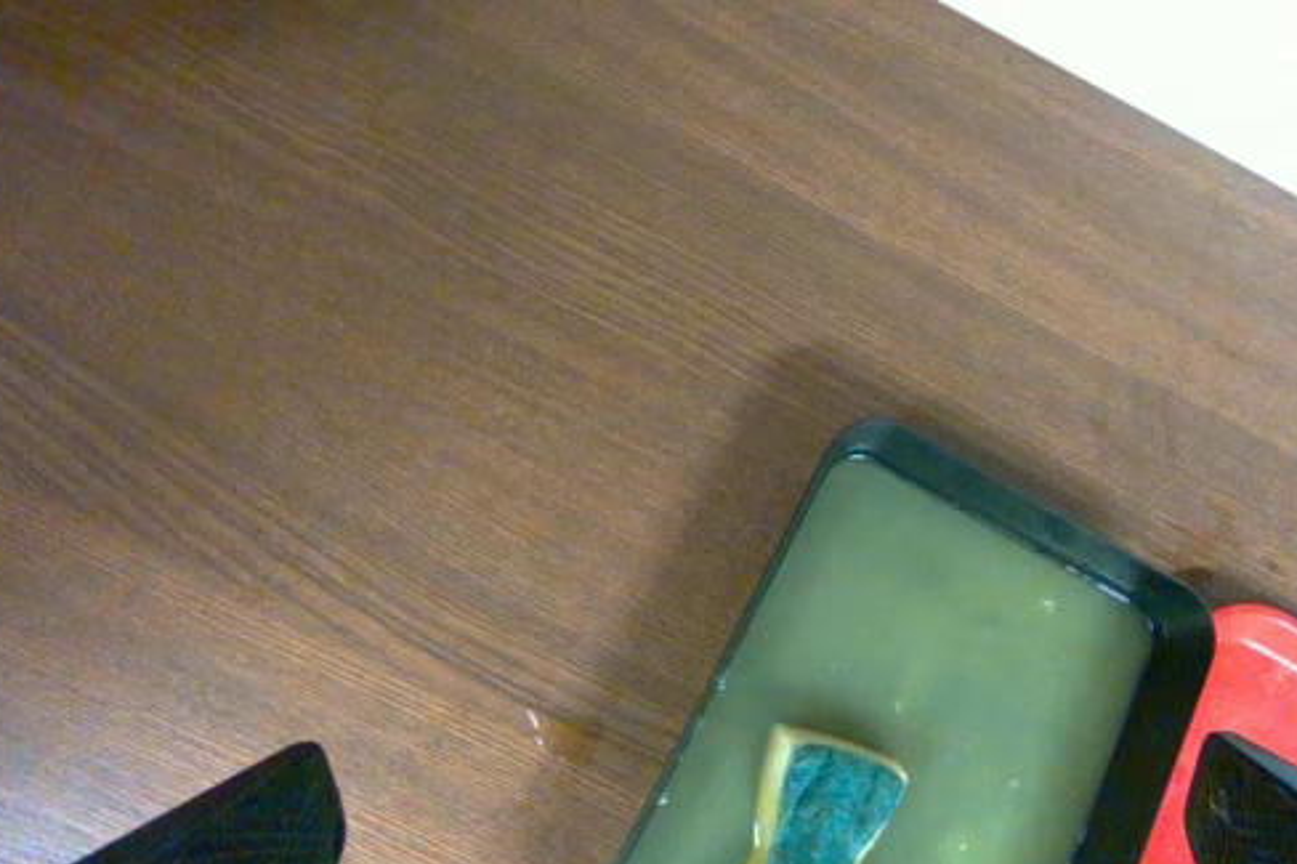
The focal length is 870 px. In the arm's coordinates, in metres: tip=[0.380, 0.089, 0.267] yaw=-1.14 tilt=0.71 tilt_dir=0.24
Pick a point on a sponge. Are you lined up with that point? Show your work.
Sponge: pixel (830, 796)
Where the gripper would land if lowered vertically: (659, 714)
Gap right in the picture ≈ 0.068 m
Gap up in the picture ≈ -0.030 m
Picture right, in the arm's axes = (cos(yaw), sin(yaw)) = (cos(-1.14), sin(-1.14)) = (0.418, -0.909)
Picture up, in the arm's axes = (-sin(yaw), cos(yaw)) = (0.909, 0.418)
Move = gap right × picture right + gap up × picture up = 0.068 × (0.418, -0.909) + (-0.030) × (0.909, 0.418) = (0.001, -0.074) m
Goal = tip + move = (0.380, 0.089) + (0.001, -0.074) = (0.381, 0.015) m
Length of the move = √(0.001² + (-0.074)²) = 0.074 m
Lined up (within 0.02 m)? 0.074 ≥ 0.02, so no
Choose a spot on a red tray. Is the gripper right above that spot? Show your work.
Red tray: pixel (1295, 692)
Where the gripper would land if lowered vertically: (659, 714)
Gap right in the picture ≈ 0.302 m
Gap up in the picture ≈ 0.012 m
Picture right, in the arm's axes = (cos(yaw), sin(yaw)) = (cos(-1.14), sin(-1.14)) = (0.418, -0.909)
Picture up, in the arm's axes = (-sin(yaw), cos(yaw)) = (0.909, 0.418)
Move = gap right × picture right + gap up × picture up = 0.302 × (0.418, -0.909) + 0.012 × (0.909, 0.418) = (0.137, -0.270) m
Goal = tip + move = (0.380, 0.089) + (0.137, -0.270) = (0.517, -0.181) m
Length of the move = √(0.137² + (-0.270)²) = 0.303 m
Lined up (within 0.02 m)? 0.303 ≥ 0.02, so no
